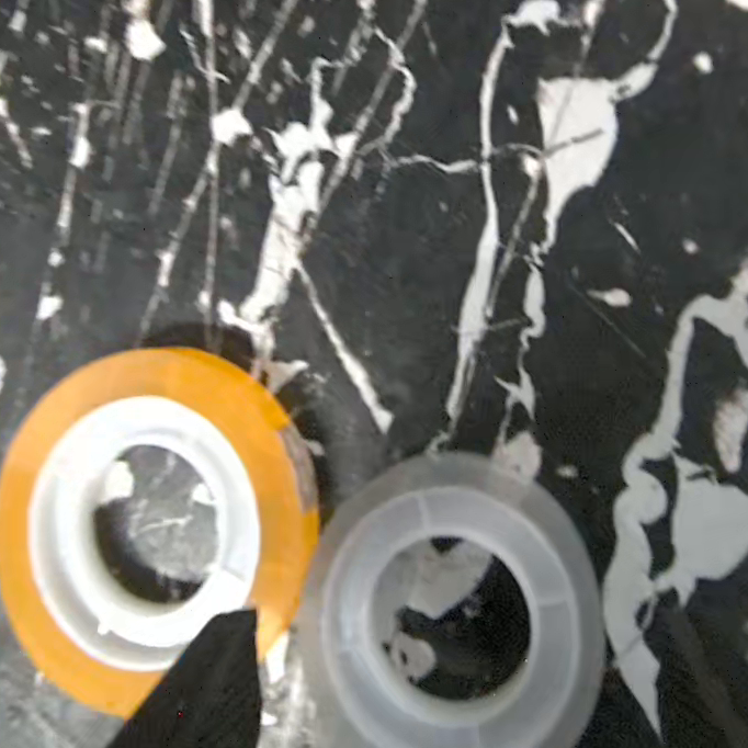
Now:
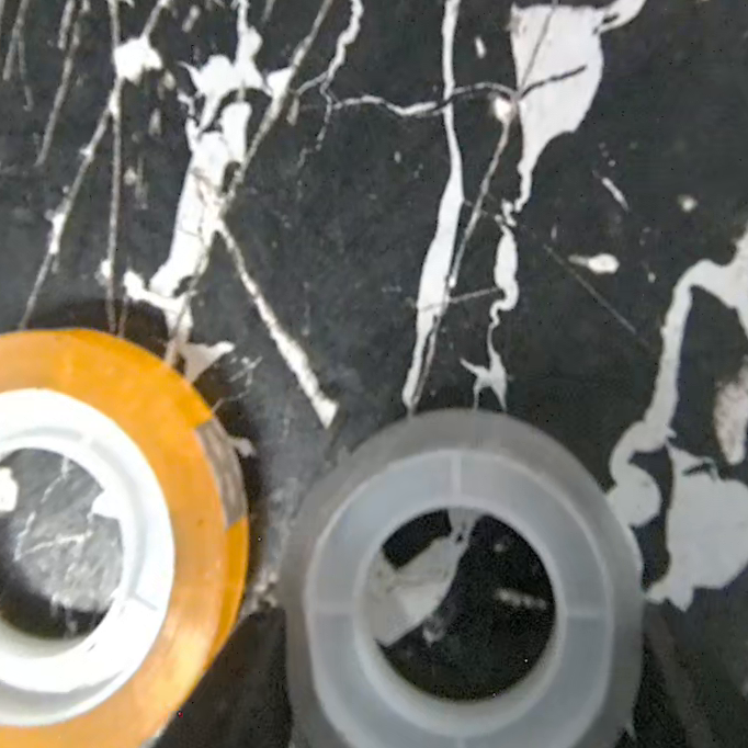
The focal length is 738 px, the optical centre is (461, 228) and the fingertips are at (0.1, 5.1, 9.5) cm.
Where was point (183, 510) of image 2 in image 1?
[268, 498]
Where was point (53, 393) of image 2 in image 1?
[163, 400]
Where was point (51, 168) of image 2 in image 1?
[161, 216]
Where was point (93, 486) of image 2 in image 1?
[194, 477]
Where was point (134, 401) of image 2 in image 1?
[228, 408]
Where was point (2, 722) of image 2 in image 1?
[122, 667]
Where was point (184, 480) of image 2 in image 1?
[268, 474]
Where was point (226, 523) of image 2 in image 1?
[301, 511]
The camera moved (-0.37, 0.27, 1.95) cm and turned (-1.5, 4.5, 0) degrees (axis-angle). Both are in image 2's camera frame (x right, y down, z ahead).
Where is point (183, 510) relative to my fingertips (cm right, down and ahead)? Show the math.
Match in image 1: (268, 498)
Lens distortion: small, but non-square pixels can throw off triangulation
Estimated depth ~ 9.6 cm
Right of the camera ~ -3.6 cm
Down from the camera ~ 3.4 cm
From the fingertips = (right, down, depth) - fingertips = (-3.6, 3.4, 9.6) - (0.1, 5.1, 9.5) = (-3.7, -1.7, 0.1) cm
Is that point where the fingertips would close? maybe
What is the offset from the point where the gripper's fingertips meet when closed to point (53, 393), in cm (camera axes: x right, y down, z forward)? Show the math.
Match in image 1: (163, 400)
Lens distortion: small
Without the rotation = (163, 400) rotated by (1.5, -4.5, 0) degrees = (95, 386)
Shift in x = 95 - 53 = 42 px
Pixels from centre = 95 - 461 = -366 px
Depth = (focal length * move right - pixels from centre * move ahead) / shift = (738 * (-0.37) - (-366) * 1.95) / 42 = (-273.06 - (-713.7)) / 42 = 440.64 / 42 = 10.5 cm
Right of the camera = (x - centre x) * depth / focal length = (53 - 461) * 10.5 / 738 = -5.8 cm
Down from the camera = (y - centre y) * depth / focal length = (393 - 228) * 10.5 / 738 = 2.3 cm
From the fingertips = (right, down, depth) - fingertips = (-5.8, 2.3, 10.5) - (0.1, 5.1, 9.5) = (-5.9, -2.8, 1.0) cm
Is that point where the fingertips would close? no
